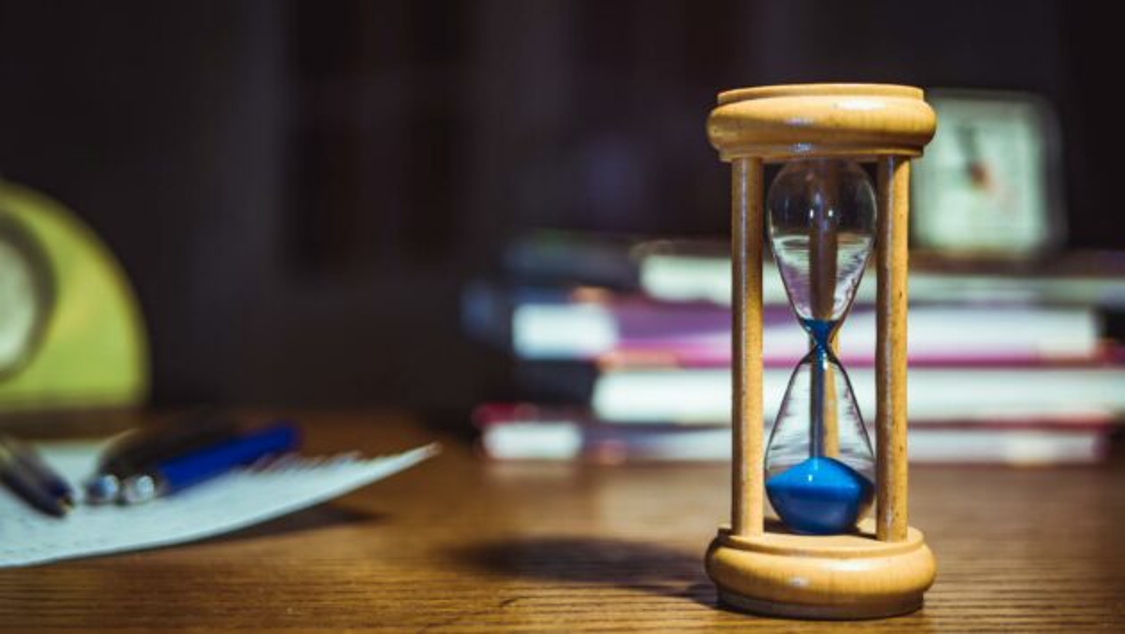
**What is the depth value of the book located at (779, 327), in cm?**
71.2 cm.

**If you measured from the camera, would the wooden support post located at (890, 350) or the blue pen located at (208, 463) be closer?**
The wooden support post is nearer.

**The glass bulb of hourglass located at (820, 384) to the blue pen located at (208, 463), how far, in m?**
Close to 0.210 m.

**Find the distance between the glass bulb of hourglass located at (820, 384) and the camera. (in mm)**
About 502 mm from the camera.

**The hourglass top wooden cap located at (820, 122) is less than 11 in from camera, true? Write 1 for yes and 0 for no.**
0

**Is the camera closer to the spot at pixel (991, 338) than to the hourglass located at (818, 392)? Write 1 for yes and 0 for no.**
0

